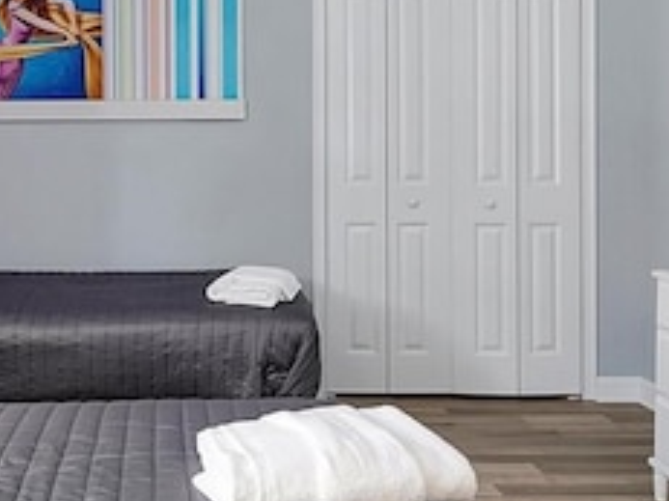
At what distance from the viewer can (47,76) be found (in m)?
5.08

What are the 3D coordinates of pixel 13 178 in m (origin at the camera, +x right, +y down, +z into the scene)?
(-1.51, -0.34, 5.07)

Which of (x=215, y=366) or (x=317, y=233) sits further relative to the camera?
(x=317, y=233)

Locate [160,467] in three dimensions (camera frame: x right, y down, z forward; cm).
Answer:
(-31, 39, 196)

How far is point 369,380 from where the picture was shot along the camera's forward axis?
544 cm

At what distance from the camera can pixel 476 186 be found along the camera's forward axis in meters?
5.47

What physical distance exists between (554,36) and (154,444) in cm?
387

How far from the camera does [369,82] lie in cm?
536

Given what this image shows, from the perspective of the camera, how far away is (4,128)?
5048 millimetres

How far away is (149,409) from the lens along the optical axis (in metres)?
2.42

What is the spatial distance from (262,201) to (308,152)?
1.05 feet

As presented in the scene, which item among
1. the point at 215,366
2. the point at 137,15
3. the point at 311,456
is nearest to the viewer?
the point at 311,456

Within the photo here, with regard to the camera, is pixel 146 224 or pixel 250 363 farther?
pixel 146 224

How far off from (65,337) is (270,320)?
2.21ft

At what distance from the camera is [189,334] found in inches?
140

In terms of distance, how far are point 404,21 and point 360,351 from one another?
1.57 m

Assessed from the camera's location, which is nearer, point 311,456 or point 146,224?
point 311,456

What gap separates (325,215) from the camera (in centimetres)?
534

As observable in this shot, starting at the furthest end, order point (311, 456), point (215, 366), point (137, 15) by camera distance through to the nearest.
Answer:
point (137, 15), point (215, 366), point (311, 456)

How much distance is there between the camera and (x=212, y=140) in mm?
5226

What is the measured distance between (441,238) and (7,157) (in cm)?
209

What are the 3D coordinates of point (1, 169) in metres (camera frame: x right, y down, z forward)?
(-1.56, -0.38, 5.05)

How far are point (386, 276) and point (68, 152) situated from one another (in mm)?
1621
